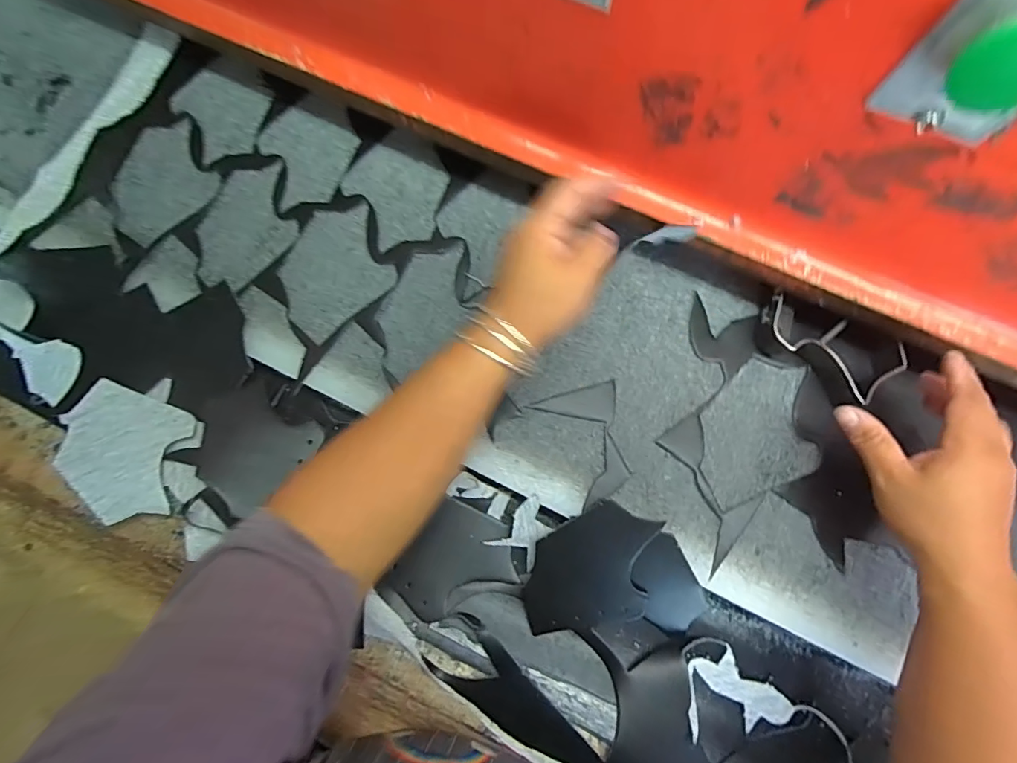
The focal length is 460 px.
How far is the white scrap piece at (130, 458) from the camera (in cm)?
41.2
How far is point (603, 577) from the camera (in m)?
0.389
